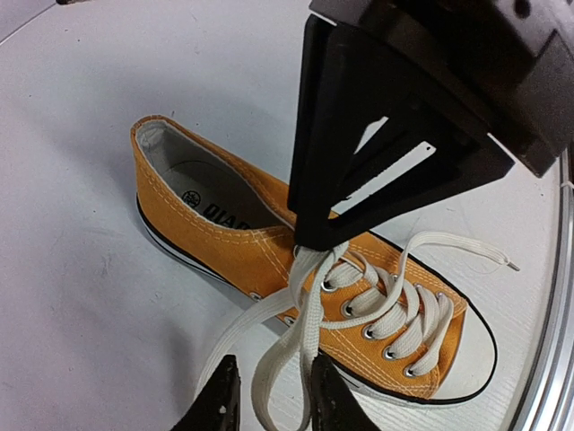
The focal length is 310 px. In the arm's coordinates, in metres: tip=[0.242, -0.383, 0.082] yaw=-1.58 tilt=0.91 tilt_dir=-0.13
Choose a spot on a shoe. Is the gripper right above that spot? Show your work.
Shoe: pixel (407, 340)
Where the gripper would land: (276, 363)
Offset right in the picture ≈ 0.065 m
Offset up in the picture ≈ 0.006 m
Picture right, in the arm's axes = (cos(yaw), sin(yaw)) = (cos(-1.58), sin(-1.58)) = (-0.009, -1.000)
Picture up, in the arm's axes = (-sin(yaw), cos(yaw)) = (1.000, -0.009)
Move = offset right * picture right + offset up * picture up = 0.065 * (-0.009, -1.000) + 0.006 * (1.000, -0.009) = (0.005, -0.065) m
Goal = tip + move = (0.242, -0.383) + (0.005, -0.065) = (0.247, -0.448) m
Length of the move = sqrt(0.005^2 + (-0.065)^2) = 0.065 m
Lined up (within 0.02 m)? 0.065 >= 0.02, so no
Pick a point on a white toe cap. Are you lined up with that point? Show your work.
White toe cap: pixel (471, 372)
Where the gripper would land: (276, 363)
Offset right in the picture ≈ 0.113 m
Offset up in the picture ≈ -0.018 m
Picture right, in the arm's axes = (cos(yaw), sin(yaw)) = (cos(-1.58), sin(-1.58)) = (-0.009, -1.000)
Picture up, in the arm's axes = (-sin(yaw), cos(yaw)) = (1.000, -0.009)
Move = offset right * picture right + offset up * picture up = 0.113 * (-0.009, -1.000) + (-0.018) * (1.000, -0.009) = (-0.019, -0.113) m
Goal = tip + move = (0.242, -0.383) + (-0.019, -0.113) = (0.223, -0.496) m
Length of the move = sqrt((-0.019)^2 + (-0.113)^2) = 0.115 m
Lined up (within 0.02 m)? 0.115 >= 0.02, so no
